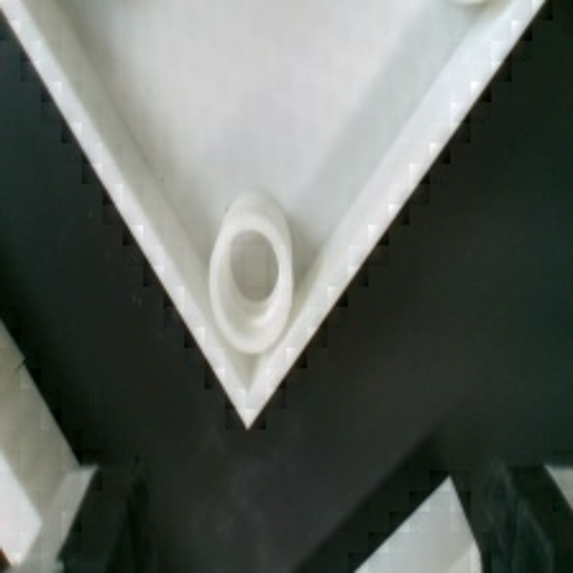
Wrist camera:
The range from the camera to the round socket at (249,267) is 7.2 inches.
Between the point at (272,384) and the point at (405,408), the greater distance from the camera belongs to the point at (405,408).
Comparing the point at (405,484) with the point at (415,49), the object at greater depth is the point at (405,484).
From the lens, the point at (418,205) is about 7.0 inches away.
